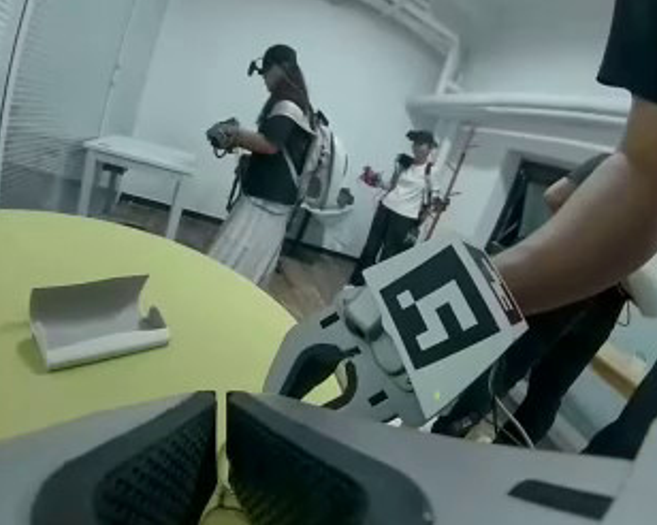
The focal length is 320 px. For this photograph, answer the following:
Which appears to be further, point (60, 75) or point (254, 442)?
point (60, 75)

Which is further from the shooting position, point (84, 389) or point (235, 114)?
point (235, 114)

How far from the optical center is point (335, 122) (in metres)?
3.204

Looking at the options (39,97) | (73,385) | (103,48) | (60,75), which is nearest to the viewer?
(73,385)

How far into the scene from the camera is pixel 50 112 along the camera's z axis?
809 millimetres

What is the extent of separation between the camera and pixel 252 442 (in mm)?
94

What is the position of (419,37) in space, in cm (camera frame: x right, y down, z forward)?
(113.5, -237.6, 318.6)

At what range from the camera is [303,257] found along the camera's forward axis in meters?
3.457

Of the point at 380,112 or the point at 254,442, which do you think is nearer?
the point at 254,442

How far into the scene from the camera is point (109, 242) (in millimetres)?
562

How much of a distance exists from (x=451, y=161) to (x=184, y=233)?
9.323 ft

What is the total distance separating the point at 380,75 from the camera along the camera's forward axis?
319.9 cm

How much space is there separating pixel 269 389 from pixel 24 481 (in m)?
0.220

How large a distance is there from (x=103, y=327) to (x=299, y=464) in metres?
0.393

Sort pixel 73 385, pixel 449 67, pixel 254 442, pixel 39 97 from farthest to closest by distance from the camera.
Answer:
pixel 449 67 > pixel 39 97 > pixel 73 385 > pixel 254 442

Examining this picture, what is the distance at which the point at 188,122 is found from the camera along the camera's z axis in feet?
8.648

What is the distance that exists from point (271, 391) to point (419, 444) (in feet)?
0.625

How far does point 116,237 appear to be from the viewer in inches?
23.32

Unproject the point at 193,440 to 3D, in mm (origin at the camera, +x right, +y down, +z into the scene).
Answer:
(-37, 55, 85)

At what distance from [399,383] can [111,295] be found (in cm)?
35.7

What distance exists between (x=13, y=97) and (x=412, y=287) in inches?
42.98

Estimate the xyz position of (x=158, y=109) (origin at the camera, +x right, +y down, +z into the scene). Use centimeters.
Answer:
(-148.9, -142.9, 247.6)

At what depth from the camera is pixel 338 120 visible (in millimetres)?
3203
